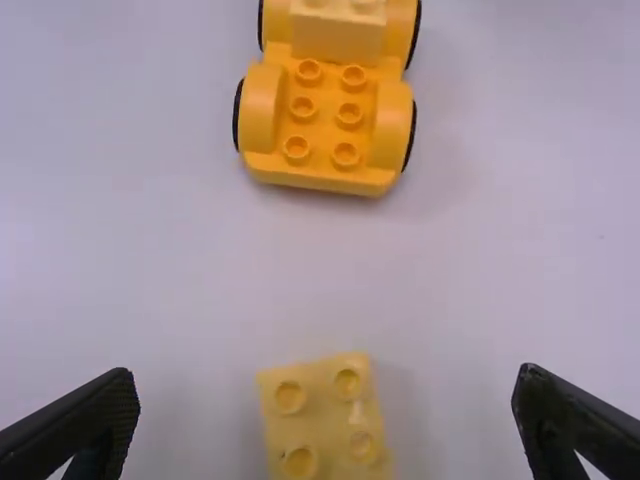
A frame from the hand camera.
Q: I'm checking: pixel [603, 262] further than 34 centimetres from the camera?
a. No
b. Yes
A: a.
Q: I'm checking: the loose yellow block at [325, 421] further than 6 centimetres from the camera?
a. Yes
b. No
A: a.
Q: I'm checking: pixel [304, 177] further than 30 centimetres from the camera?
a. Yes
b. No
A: b.
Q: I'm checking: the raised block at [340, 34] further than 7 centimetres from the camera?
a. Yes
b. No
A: a.
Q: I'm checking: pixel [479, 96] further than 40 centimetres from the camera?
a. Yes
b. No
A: b.
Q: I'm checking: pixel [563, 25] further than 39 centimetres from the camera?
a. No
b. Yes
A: a.
